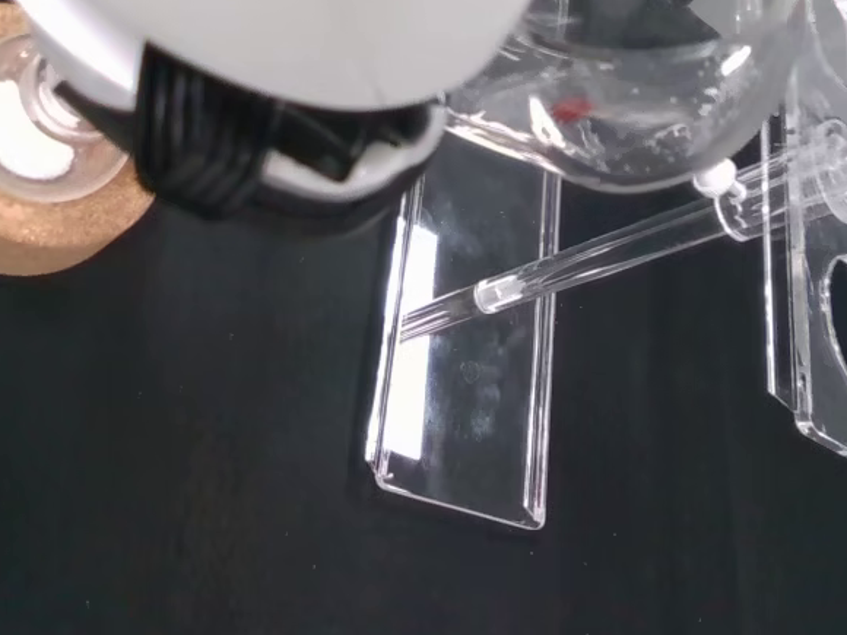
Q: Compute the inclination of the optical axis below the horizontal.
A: 47°
